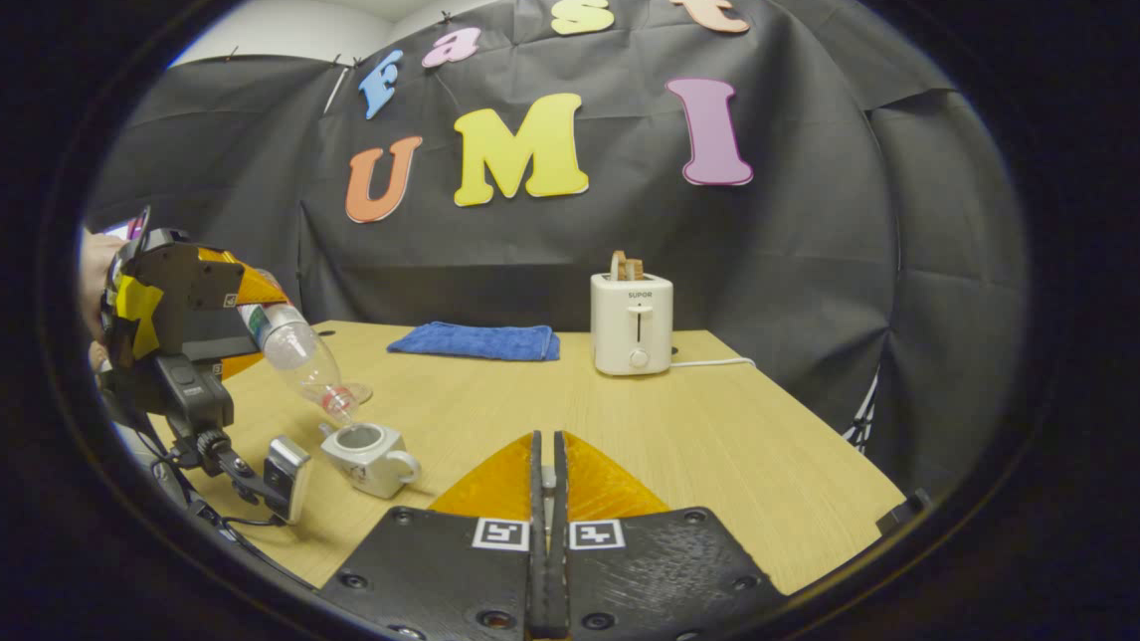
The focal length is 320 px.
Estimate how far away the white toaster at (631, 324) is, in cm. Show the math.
Actual size ≈ 12.5 cm
Edges: (590, 323), (670, 325)
Size in the image = √((670 - 590)² + (325 - 323)²) = 80 px
Depth = focal length · actual size / size in the image = 320 · 12.5 / 80 = 50.0 cm
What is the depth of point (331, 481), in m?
0.187
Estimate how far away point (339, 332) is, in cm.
74.8
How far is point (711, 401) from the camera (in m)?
0.357
